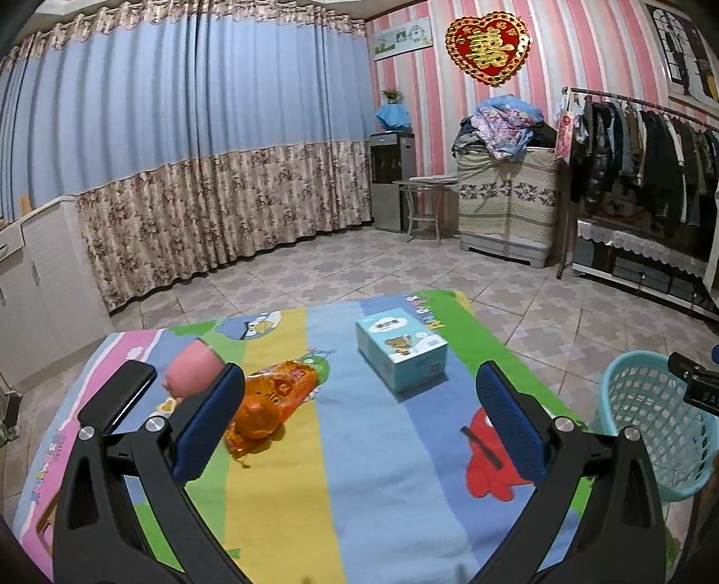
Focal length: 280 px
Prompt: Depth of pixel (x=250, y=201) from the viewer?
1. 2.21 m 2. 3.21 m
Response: 1.

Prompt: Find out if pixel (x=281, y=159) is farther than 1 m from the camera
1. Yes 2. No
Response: 1.

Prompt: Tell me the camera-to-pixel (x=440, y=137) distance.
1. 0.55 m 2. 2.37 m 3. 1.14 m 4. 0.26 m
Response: 2.

